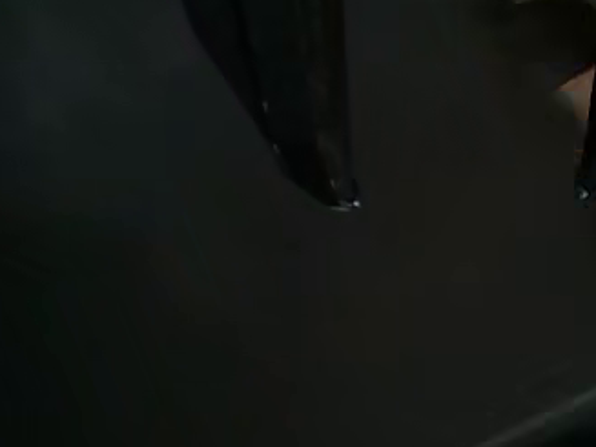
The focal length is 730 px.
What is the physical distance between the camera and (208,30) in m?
0.079

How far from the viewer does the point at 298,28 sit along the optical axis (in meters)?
0.075

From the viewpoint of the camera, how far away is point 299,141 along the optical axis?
0.289ft

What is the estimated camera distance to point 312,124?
85 millimetres
